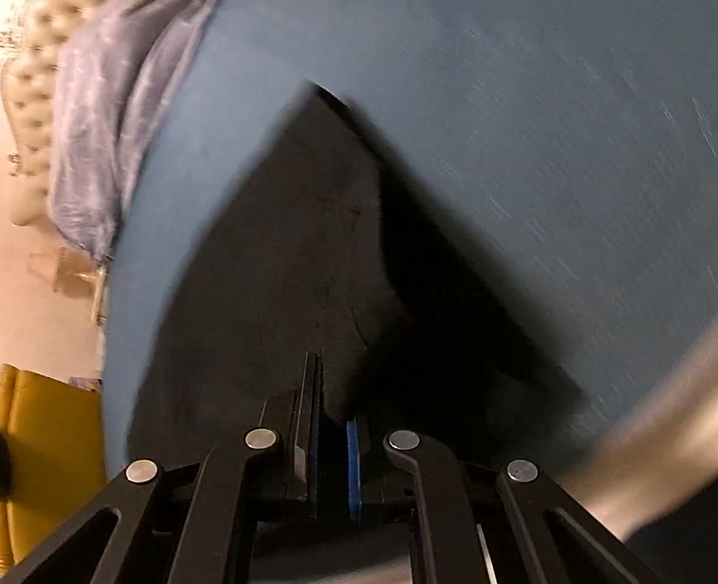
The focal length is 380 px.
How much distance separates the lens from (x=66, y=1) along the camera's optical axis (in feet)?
3.08

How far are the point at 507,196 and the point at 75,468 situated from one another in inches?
55.80

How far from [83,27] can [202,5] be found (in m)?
0.53

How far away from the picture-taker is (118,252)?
1.29 metres

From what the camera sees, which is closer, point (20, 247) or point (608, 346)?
point (608, 346)

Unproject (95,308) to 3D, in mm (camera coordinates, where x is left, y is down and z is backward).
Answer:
(1691, 129, -2023)

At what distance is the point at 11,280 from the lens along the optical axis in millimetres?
1744

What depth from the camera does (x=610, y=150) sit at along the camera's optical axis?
10.1 cm

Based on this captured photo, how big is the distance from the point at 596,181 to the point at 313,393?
11.1 cm

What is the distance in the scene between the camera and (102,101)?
99.1cm

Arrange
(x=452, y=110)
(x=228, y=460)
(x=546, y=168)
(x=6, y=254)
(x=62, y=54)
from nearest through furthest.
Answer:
(x=228, y=460) < (x=546, y=168) < (x=452, y=110) < (x=62, y=54) < (x=6, y=254)

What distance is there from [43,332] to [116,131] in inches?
61.43

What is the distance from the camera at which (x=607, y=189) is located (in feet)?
0.34

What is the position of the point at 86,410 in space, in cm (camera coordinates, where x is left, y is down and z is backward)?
(100.7, 46.2, -110.6)

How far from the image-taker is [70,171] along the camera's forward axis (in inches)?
47.01

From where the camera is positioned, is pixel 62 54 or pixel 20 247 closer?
pixel 62 54

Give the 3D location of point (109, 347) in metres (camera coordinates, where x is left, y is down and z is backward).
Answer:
(0.837, 0.197, -1.076)

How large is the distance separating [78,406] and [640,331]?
1.55m

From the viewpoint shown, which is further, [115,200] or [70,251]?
[70,251]

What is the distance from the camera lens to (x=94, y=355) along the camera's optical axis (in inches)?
77.19

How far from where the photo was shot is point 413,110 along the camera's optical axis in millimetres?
176

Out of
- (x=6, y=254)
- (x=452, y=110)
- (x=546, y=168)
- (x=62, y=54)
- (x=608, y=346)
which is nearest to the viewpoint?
(x=608, y=346)

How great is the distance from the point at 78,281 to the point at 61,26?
165.0cm
